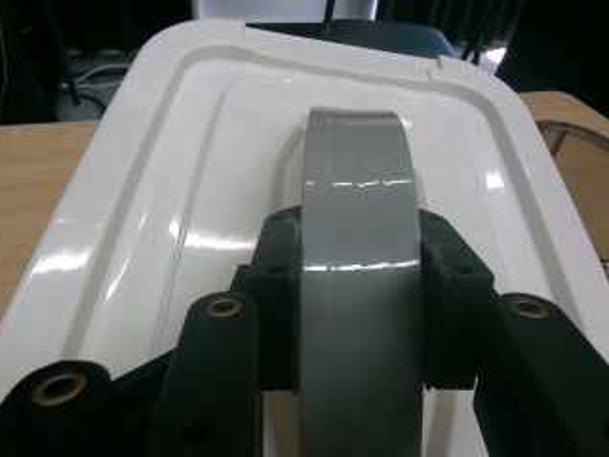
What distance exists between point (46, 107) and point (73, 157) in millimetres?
1230

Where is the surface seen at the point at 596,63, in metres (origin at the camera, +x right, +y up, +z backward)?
(0.922, 0.520, -1.272)

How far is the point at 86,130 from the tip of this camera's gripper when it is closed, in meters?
0.43

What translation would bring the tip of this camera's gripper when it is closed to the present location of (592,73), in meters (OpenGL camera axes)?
(0.908, 0.502, -1.175)

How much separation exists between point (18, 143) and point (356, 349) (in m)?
0.47

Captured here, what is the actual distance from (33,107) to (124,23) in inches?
29.93

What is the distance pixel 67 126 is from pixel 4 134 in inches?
2.33

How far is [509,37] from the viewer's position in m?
1.75

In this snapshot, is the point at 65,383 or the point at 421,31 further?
the point at 421,31

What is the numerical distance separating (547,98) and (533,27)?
1.12 meters

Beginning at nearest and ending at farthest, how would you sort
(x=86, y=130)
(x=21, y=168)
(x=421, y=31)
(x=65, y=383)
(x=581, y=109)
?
(x=65, y=383), (x=21, y=168), (x=86, y=130), (x=581, y=109), (x=421, y=31)

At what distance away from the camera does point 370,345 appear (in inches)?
3.55

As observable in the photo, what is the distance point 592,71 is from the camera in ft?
4.22

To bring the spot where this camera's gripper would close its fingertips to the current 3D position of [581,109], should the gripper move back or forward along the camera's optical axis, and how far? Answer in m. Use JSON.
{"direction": "forward", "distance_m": 0.481}

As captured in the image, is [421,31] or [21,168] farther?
[421,31]

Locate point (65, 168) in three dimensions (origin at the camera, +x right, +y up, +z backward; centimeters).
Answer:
(-23.1, 5.8, -40.1)

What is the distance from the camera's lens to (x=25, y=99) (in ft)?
4.21

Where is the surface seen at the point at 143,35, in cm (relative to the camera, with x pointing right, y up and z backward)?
(-75.4, 90.6, -193.1)

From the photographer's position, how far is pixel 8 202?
0.36 m

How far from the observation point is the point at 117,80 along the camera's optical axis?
1.78 metres

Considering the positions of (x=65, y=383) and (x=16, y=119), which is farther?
(x=16, y=119)

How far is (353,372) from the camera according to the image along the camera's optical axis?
90 millimetres

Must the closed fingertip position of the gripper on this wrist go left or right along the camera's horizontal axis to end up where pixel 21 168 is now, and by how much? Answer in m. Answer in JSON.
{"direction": "left", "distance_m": 0.283}

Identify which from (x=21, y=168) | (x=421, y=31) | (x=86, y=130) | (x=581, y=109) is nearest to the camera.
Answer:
(x=21, y=168)

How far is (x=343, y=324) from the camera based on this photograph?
90 millimetres

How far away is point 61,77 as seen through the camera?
1510mm

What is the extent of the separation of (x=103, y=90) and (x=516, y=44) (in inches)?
65.39
